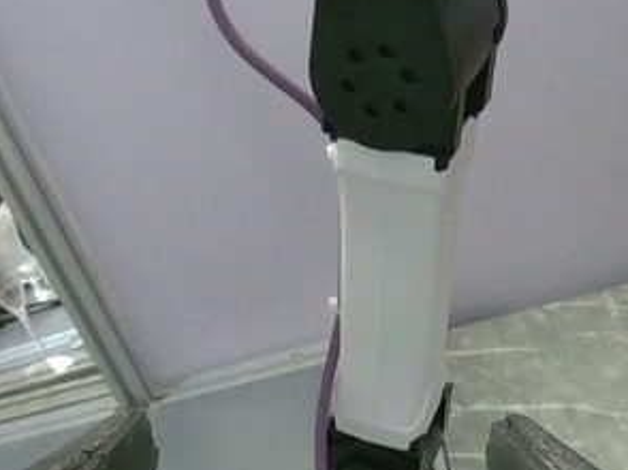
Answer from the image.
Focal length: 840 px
[request] what depth is the spot at pixel column 564, row 33 at
Use centimeters.
[reply] 70.8
[request] So which is further, the spot at pixel column 65, row 398 or the spot at pixel column 560, row 342?
[reply] spot at pixel column 65, row 398
[request] i need the depth for the spot at pixel column 488, row 417
Use centimeters.
[reply] 68.8
[request] distance from camera to the spot at pixel column 485, row 306? Use centimeters.
[reply] 82.5
[request] The spot at pixel column 564, row 33 from the spot at pixel column 560, row 342, distance? Use centimeters.
[reply] 26.7
[request] Distance of the spot at pixel column 13, row 22 from the lens? Use centimeters.
[reply] 71.4
